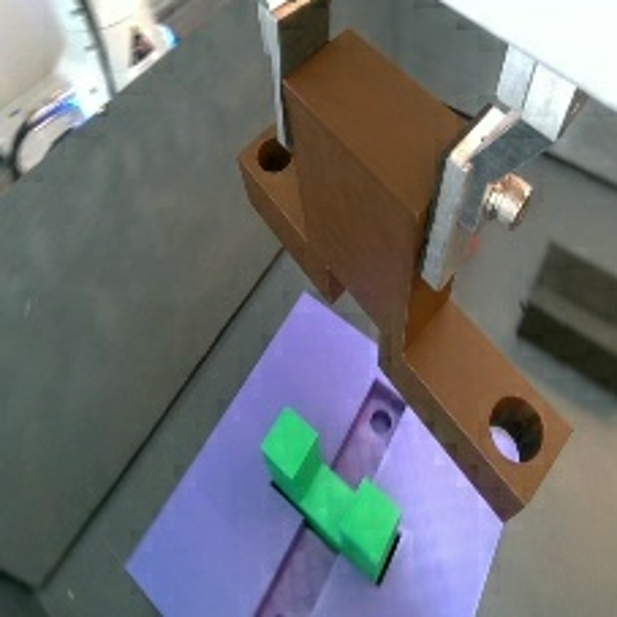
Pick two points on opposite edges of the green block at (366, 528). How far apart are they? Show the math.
Real size: about 3.3 cm
Edge pixels: (344, 517), (392, 541)
Size in the image = sqrt((392 - 344)^2 + (541 - 517)^2) = 54 px
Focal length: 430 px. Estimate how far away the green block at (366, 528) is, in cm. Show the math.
Depth = focal length * real size / size in the image = 430 * 3.3 / 54 = 26.3 cm
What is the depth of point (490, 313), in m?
0.479
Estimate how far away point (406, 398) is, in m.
0.210
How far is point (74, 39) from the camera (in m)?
0.514
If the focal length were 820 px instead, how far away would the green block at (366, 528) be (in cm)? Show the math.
Depth = focal length * real size / size in the image = 820 * 3.3 / 54 = 50.1 cm
